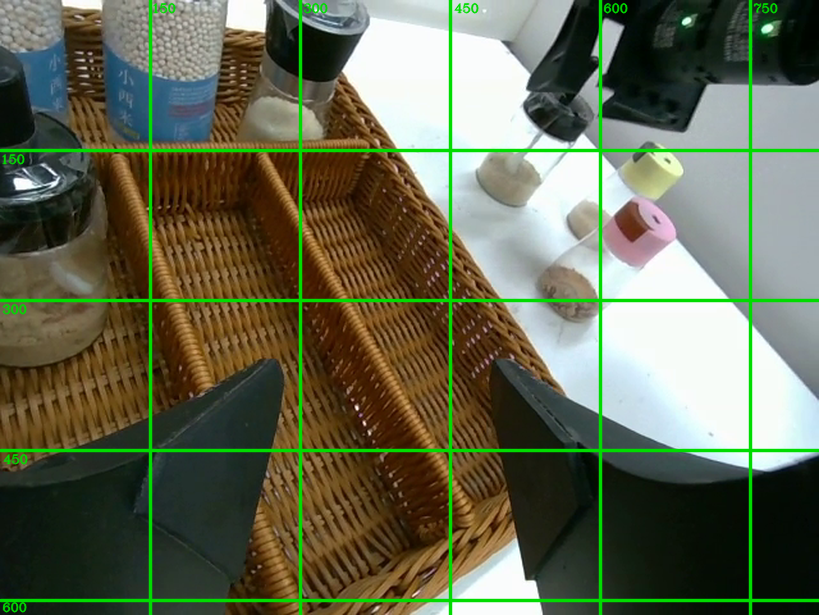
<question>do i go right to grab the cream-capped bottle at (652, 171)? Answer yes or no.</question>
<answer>Yes.</answer>
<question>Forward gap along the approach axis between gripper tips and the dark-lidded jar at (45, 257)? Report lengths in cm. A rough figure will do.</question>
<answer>5</answer>
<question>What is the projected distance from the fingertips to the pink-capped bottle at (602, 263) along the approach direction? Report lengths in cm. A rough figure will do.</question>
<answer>21</answer>
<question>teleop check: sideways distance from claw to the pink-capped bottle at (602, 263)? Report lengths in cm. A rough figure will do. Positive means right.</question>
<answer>+17</answer>
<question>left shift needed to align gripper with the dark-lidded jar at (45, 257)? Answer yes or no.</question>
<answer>Yes.</answer>
